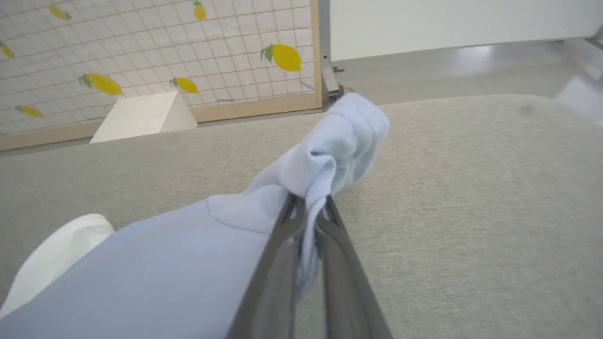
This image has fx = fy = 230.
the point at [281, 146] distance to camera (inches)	10
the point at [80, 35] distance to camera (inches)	24
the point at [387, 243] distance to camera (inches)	7
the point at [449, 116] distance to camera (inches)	11
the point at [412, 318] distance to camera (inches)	6
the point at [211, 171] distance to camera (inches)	10
